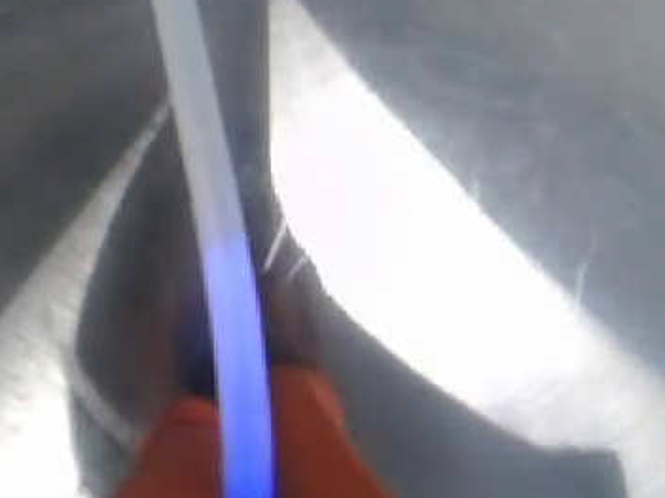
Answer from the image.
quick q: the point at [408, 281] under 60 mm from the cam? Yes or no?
no
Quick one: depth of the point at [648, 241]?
140 mm
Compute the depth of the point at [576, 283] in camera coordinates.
139 mm
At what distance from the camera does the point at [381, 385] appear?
137 mm
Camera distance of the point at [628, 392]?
142 mm
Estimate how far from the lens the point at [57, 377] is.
131 mm
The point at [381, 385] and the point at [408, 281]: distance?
16 mm
